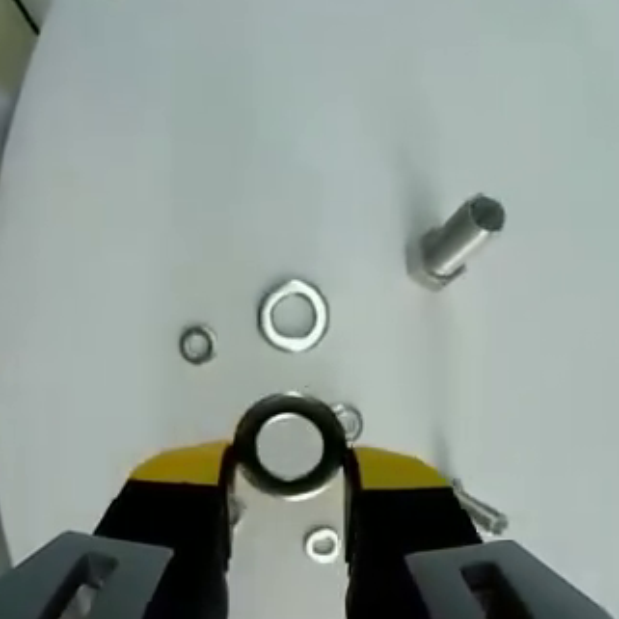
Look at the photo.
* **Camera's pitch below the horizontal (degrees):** 79
